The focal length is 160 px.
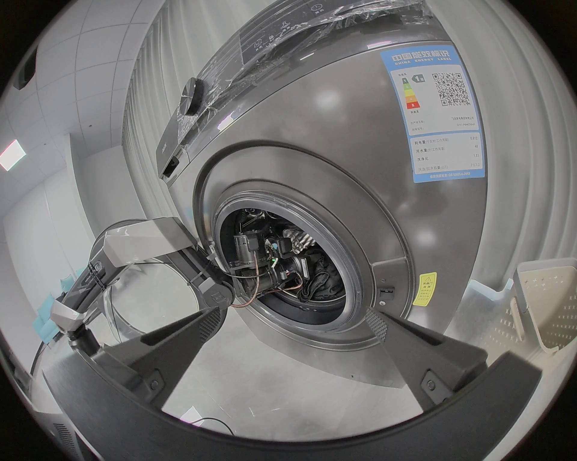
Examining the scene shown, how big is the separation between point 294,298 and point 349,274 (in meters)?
0.268

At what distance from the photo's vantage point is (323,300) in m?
0.365

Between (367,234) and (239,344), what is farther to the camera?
(239,344)

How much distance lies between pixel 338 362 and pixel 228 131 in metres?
0.550

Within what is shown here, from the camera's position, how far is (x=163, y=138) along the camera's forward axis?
0.278 metres

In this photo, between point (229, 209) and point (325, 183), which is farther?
point (229, 209)

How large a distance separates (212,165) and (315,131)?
17.6 centimetres

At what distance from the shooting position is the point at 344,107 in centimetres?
10.2

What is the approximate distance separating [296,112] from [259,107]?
0.044 meters

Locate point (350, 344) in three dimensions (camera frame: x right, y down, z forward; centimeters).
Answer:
(12.7, 23.6, 26.2)

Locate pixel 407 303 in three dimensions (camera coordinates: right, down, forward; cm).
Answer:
(14.9, 9.3, 15.5)

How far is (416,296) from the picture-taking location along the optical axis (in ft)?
0.463

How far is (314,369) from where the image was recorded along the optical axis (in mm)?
446

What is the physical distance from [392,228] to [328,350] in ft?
1.123

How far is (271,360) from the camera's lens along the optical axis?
523 mm

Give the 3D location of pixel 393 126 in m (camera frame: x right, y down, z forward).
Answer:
(0.080, -0.079, 0.091)

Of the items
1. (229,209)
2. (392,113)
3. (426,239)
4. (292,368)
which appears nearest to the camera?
(392,113)

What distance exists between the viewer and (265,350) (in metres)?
0.578

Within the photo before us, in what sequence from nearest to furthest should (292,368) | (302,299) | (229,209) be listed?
(229,209), (302,299), (292,368)

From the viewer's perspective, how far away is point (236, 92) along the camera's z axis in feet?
0.441

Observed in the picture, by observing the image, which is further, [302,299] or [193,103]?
[302,299]

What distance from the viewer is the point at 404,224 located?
0.401 feet

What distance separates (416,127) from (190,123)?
283 millimetres
